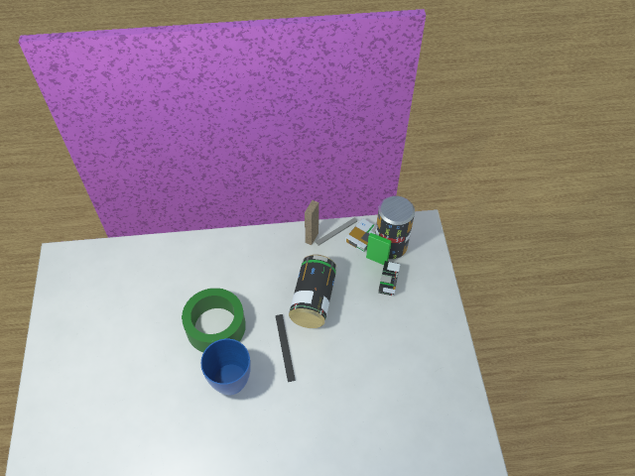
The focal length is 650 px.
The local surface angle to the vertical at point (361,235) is 90 deg.
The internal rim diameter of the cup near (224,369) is 7.6 cm.
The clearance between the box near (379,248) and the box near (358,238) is 0.9 cm.
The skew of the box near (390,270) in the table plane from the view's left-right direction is 76 deg.
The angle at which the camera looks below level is 55 deg.
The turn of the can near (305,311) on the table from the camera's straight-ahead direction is 11 deg.
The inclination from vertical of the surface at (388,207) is 90 deg.
